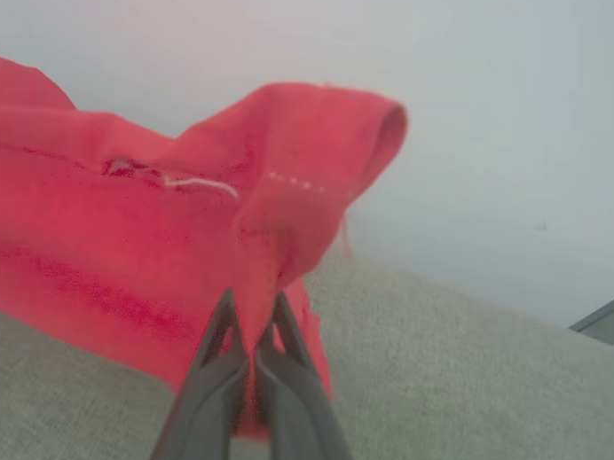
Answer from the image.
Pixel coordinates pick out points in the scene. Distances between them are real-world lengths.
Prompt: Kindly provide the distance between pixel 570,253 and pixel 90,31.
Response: 48.2 centimetres

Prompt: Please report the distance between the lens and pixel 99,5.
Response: 34.2 centimetres

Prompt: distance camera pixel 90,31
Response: 36.2 centimetres

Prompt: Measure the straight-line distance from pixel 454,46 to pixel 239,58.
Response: 16.2 centimetres

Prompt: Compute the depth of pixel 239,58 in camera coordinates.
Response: 35.7 centimetres

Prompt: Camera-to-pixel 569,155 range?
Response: 36.8 centimetres

